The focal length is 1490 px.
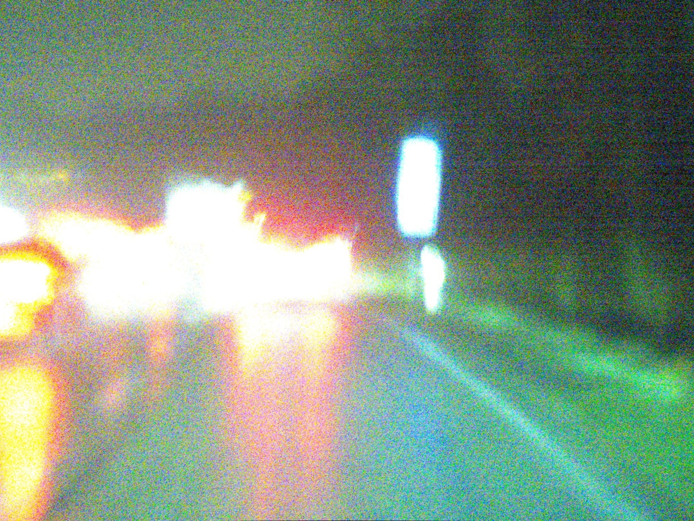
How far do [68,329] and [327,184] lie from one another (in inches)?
652

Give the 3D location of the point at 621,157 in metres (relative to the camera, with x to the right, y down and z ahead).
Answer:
(5.38, -2.01, 29.13)

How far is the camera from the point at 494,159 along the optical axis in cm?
3288

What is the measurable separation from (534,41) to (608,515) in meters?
25.4

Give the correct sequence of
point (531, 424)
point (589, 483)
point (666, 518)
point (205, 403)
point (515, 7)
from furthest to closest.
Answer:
1. point (515, 7)
2. point (205, 403)
3. point (531, 424)
4. point (589, 483)
5. point (666, 518)

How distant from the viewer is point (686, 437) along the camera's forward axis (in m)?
10.4

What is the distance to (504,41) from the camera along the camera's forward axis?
3251 cm

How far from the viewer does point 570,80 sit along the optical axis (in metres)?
31.8

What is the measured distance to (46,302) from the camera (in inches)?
665

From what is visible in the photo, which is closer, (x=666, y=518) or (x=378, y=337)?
(x=666, y=518)

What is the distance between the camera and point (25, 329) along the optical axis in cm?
1660

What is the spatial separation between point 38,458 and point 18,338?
7373 millimetres

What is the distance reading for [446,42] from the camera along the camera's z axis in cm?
3274

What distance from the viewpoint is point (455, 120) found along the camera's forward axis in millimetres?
32892

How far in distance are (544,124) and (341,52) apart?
15.7 feet

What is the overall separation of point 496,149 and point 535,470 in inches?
944

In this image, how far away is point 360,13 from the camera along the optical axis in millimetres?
32781

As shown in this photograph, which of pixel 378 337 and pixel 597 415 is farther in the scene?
pixel 378 337

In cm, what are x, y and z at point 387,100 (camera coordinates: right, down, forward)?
(91, -350, 3284)

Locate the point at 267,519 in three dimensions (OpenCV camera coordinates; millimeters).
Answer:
(-408, 1319, 7648)

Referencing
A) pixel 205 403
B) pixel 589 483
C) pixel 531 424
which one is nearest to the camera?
pixel 589 483

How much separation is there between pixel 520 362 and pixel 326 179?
55.0ft
